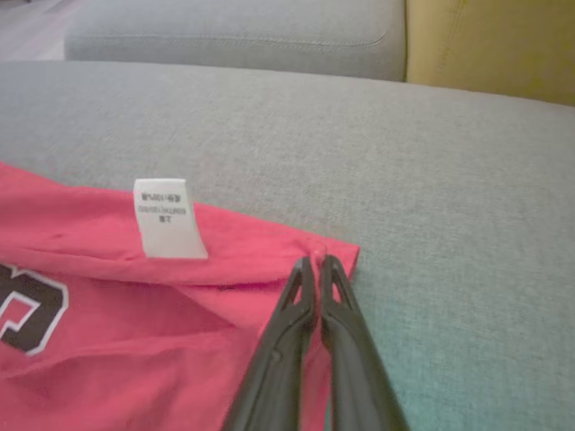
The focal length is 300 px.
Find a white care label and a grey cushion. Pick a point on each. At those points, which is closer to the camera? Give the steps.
White care label: at (166, 246), depth ≈ 12.5 cm
Grey cushion: at (322, 37), depth ≈ 40.5 cm
Comparison: 12.5 < 40.5
Answer: white care label
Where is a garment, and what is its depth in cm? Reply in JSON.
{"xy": [91, 338], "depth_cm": 13.9}
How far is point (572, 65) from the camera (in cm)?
31.2
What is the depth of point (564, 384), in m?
0.137
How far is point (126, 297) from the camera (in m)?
0.147
